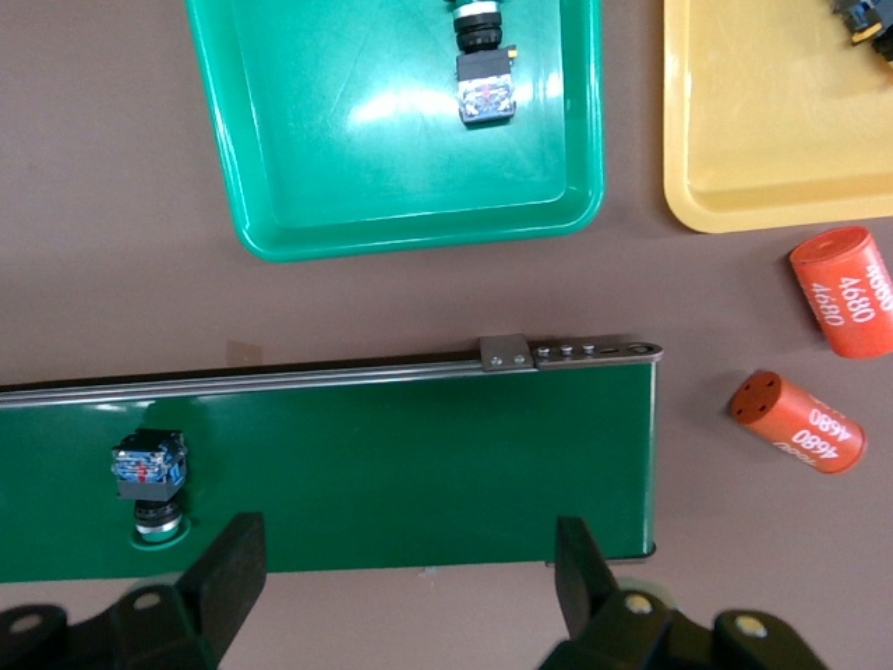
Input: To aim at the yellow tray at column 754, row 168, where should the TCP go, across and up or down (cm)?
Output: 21.9 right, 15.0 up
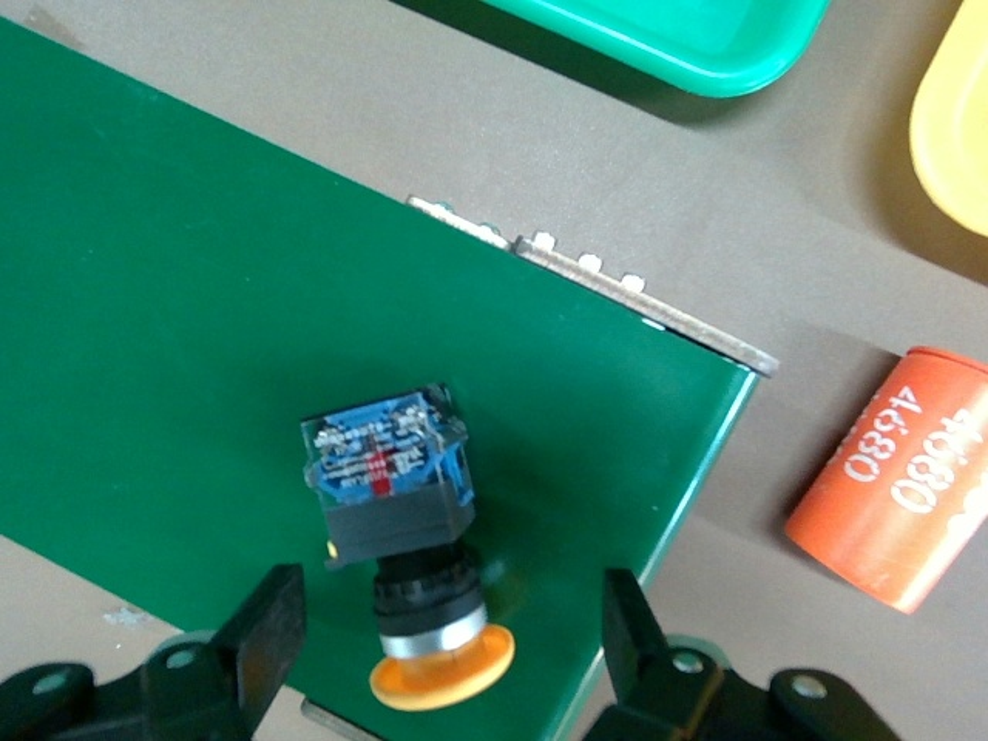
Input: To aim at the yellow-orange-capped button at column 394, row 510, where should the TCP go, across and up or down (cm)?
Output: 1.6 left, 2.6 up
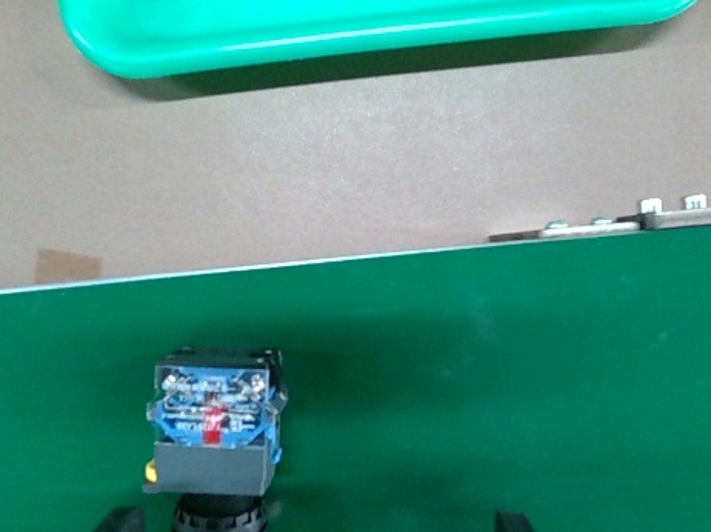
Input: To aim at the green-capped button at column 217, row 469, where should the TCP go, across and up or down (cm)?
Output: 3.1 left, 1.4 up
